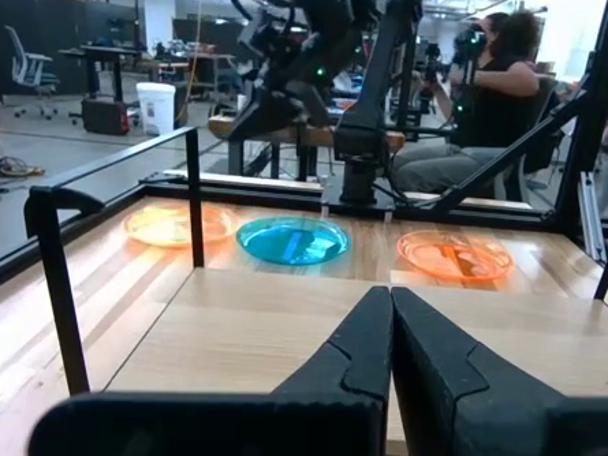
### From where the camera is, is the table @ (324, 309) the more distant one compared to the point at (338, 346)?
yes

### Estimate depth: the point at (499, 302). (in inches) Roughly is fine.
16 inches

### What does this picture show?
It shows a wooden work surface with three translucent coloured plates on it, with robot arms and a seated person behind.

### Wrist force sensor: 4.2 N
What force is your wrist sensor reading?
4.2 N

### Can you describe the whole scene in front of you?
You are looking across a light wooden work surface with a black frame, where two orange plates and a blue one lie in a row. Behind it are dark robot arms and a person sitting at the right. Further back is a large room with desks, an office chair and a white bucket.

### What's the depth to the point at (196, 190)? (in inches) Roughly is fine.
17 inches

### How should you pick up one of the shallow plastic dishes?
Grip it gently by the rim.

